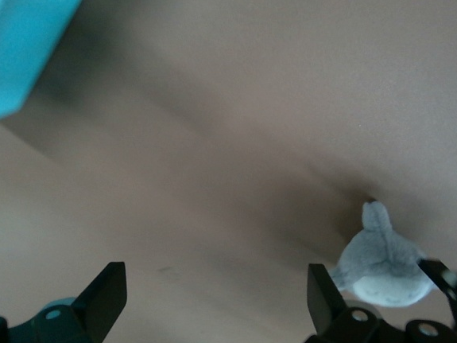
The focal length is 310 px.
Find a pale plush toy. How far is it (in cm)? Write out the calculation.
Location: (377, 268)
Opposite edges: (348, 289), (407, 239)
Size in pixels = √((407 - 348)² + (289 - 239)²) = 77 px
Physical size ≈ 7.9 cm
Distance = focal length · physical size / size in pixels = 310 · 7.9 / 77 = 31.8 cm
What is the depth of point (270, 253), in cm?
38.0
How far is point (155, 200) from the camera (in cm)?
36.4
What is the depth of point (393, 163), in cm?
32.6
